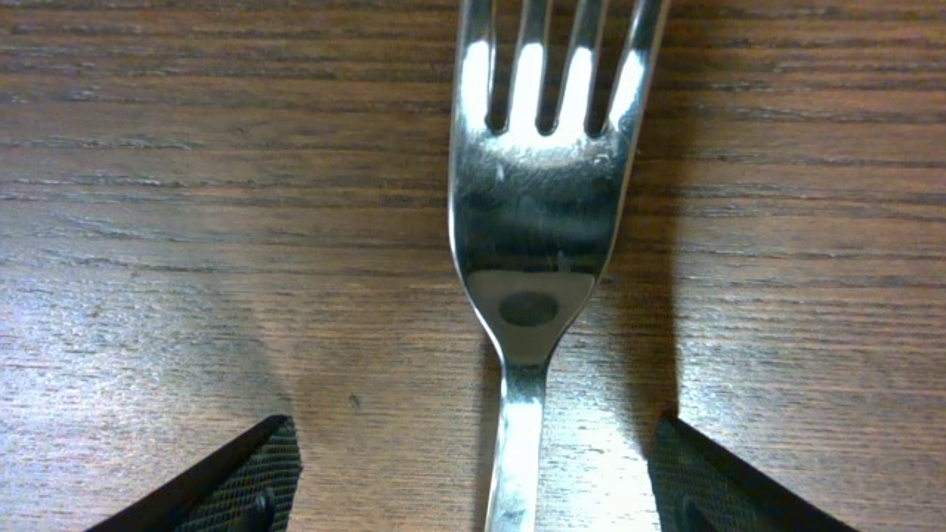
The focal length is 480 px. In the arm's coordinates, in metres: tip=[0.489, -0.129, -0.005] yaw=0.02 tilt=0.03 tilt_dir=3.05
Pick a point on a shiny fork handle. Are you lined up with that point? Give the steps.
Shiny fork handle: at (513, 489)
Going straight down, the gripper lands at: (468, 430)
Offset right in the picture ≈ 0.009 m
Offset up in the picture ≈ -0.010 m
Picture right, in the arm's axes = (cos(yaw), sin(yaw)) = (cos(0.02), sin(0.02)) = (1.000, 0.020)
Picture up, in the arm's axes = (-sin(yaw), cos(yaw)) = (-0.020, 1.000)
Move = offset right × picture right + offset up × picture up = 0.009 × (1.000, 0.020) + (-0.010) × (-0.020, 1.000) = (0.009, -0.010) m
Goal = tip + move = (0.489, -0.129) + (0.009, -0.010) = (0.498, -0.139) m
Length of the move = √(0.009² + (-0.010)²) = 0.013 m
Lined up (within 0.02 m)? 0.013 < 0.02, so yes
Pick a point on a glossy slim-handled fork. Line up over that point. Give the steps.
Glossy slim-handled fork: at (537, 182)
Going straight down, the gripper lands at: (468, 430)
Offset right in the picture ≈ 0.009 m
Offset up in the picture ≈ 0.053 m
Picture right, in the arm's axes = (cos(yaw), sin(yaw)) = (cos(0.02), sin(0.02)) = (1.000, 0.020)
Picture up, in the arm's axes = (-sin(yaw), cos(yaw)) = (-0.020, 1.000)
Move = offset right × picture right + offset up × picture up = 0.009 × (1.000, 0.020) + 0.053 × (-0.020, 1.000) = (0.008, 0.053) m
Goal = tip + move = (0.489, -0.129) + (0.008, 0.053) = (0.497, -0.076) m
Length of the move = √(0.008² + 0.053²) = 0.054 m
Lined up before the move (within 0.02 m)? 0.054 ≥ 0.02, so no
